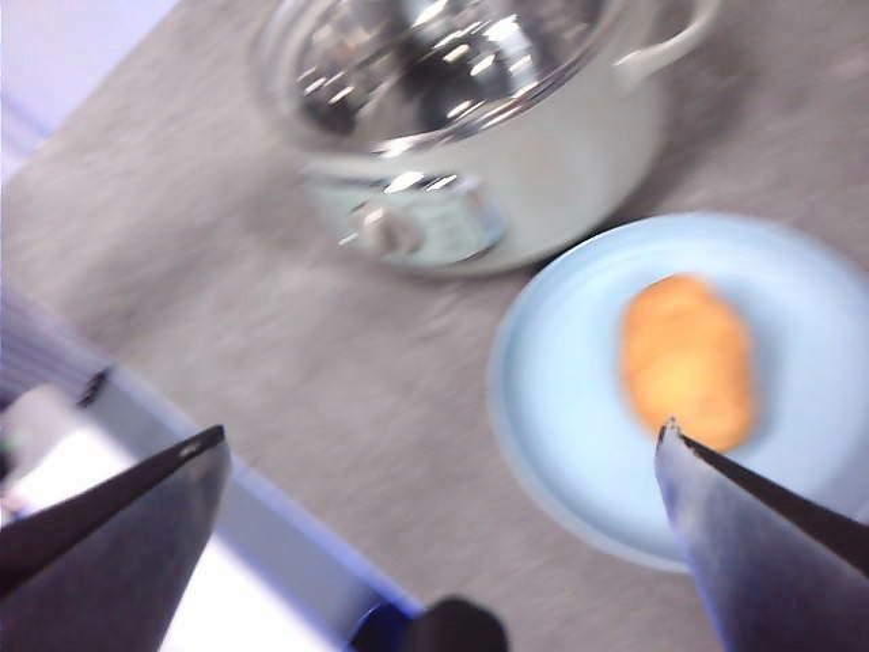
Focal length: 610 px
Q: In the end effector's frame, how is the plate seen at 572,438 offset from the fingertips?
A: 7.1 centimetres to the right, 11.0 centimetres down, 17.9 centimetres forward
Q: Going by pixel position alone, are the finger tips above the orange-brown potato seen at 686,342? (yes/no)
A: no
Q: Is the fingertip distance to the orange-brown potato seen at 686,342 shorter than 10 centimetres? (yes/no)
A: no
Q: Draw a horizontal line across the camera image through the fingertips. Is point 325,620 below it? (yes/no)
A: yes
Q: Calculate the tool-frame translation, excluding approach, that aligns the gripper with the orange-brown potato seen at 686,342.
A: 11.3 centimetres to the right, 3.9 centimetres down
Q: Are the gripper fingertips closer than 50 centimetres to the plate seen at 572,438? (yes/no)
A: yes
